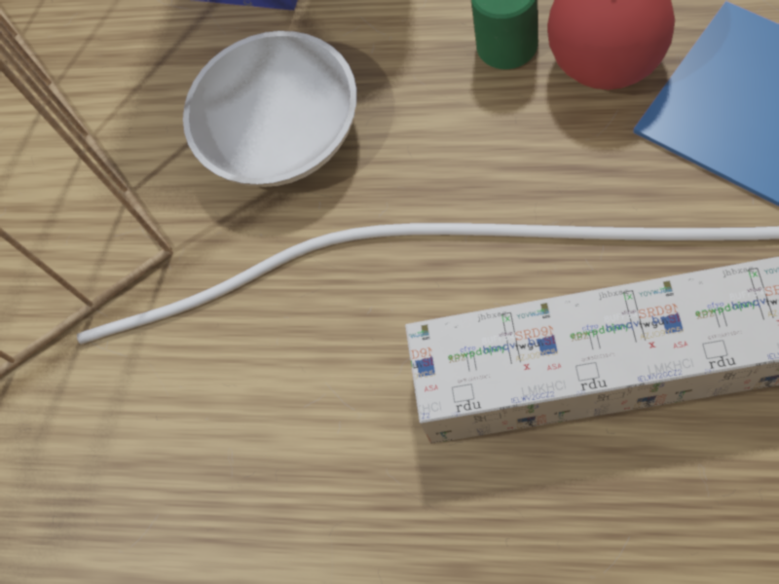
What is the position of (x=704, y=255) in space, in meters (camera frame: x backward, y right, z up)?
(-0.443, 0.149, 0.017)

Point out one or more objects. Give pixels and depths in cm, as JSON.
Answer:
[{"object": "bowl", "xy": [270, 108], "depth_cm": 50.9}]

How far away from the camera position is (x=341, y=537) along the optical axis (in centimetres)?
42.0

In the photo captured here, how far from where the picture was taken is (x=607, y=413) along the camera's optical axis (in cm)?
42.0

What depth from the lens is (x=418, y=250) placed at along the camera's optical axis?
0.467 meters

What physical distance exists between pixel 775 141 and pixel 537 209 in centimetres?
11.9

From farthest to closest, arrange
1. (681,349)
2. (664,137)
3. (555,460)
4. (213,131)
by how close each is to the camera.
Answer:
(213,131), (664,137), (555,460), (681,349)

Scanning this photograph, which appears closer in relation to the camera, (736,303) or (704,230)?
(736,303)

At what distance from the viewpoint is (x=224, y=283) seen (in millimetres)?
471

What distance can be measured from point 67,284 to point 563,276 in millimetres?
240

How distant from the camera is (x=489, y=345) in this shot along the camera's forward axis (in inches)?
15.77

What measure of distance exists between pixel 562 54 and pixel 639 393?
0.565ft

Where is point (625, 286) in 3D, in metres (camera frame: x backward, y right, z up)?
(-0.401, 0.101, 0.002)

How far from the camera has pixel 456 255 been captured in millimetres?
463

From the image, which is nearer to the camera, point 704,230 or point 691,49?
point 704,230

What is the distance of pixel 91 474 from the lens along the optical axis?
0.450 m

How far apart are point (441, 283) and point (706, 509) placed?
0.158m

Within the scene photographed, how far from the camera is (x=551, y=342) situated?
39.7 centimetres
